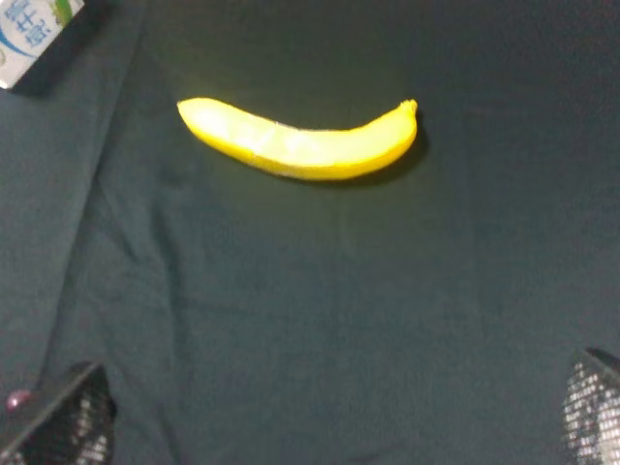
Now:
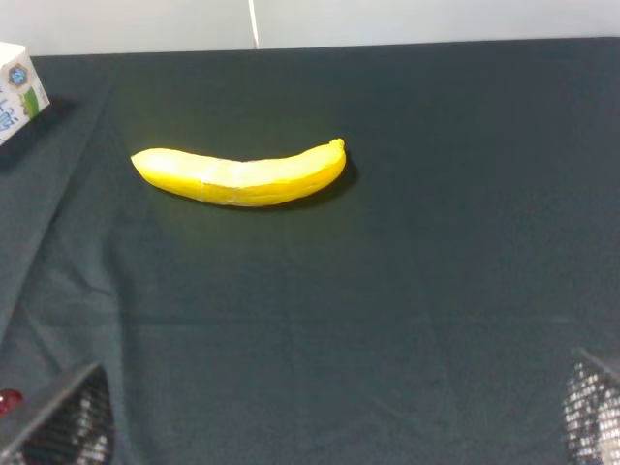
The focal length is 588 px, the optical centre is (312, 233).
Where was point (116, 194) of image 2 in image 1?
[162, 144]
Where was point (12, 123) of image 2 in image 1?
[44, 36]
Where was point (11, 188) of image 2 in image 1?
[50, 124]
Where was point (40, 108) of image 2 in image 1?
[73, 12]
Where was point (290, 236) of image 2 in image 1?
[342, 220]
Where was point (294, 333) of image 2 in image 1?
[339, 337]
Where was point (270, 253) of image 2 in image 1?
[321, 238]
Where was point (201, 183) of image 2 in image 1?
[253, 154]
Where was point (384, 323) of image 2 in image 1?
[430, 336]
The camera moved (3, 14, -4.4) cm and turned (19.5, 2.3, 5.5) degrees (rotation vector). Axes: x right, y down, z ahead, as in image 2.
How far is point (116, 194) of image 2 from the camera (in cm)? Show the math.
Match in image 1: (162, 144)
Lens distortion: small
With the camera's turn undone = (162, 144) rotated by (-19.5, -2.3, -5.5) degrees = (136, 362)
Shift in y = 362 - 194 = 168 px
Pixels from centre = 362 - 233 = 129 px
Depth = (focal length × move down - pixels from centre × move ahead) / shift = (588 × 14 - 129 × (-4.4)) / 168 = (8232 - (-567.6)) / 168 = 8799.6 / 168 = 52.4 cm
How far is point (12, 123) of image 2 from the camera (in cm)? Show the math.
Match in image 1: (44, 36)
Lens distortion: small
With the camera's turn undone = (44, 36) rotated by (-19.5, -2.3, -5.5) degrees = (20, 268)
Shift in y = 268 - 123 = 145 px
Pixels from centre = 268 - 233 = 35 px
Depth = (focal length × move down - pixels from centre × move ahead) / shift = (588 × 14 - 35 × (-4.4)) / 145 = (8232 - (-154)) / 145 = 8386 / 145 = 57.8 cm
